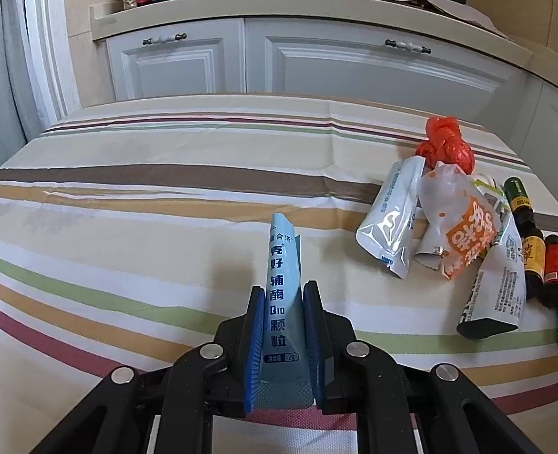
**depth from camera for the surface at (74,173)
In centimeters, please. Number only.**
25.4

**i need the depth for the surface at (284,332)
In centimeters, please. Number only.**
10.2

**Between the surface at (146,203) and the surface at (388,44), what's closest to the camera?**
surface at (146,203)

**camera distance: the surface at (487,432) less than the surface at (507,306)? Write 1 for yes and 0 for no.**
1

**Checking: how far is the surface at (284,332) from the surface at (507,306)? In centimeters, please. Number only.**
11.9

